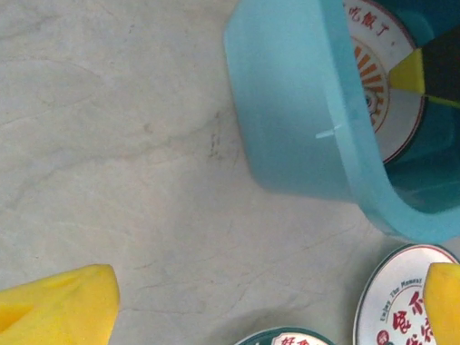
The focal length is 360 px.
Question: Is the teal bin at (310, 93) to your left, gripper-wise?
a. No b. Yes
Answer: a. No

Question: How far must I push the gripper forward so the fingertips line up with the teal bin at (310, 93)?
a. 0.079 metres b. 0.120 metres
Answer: b. 0.120 metres

